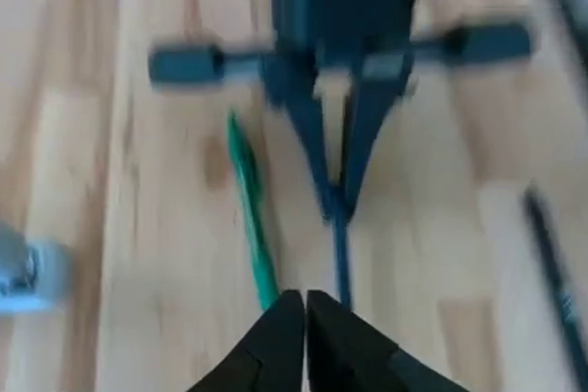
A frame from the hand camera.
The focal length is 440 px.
[request] If the gripper is at the image centre, which way, right or left, must it move in the image to get away from the black pen seen at (557, 279)?
A: left
B: right
[reply] A
[request] If I poke the left side of the black pen seen at (557, 279), as seen in the image, does it move closer to the green pen seen at (242, 155)?
A: yes
B: no
[reply] B
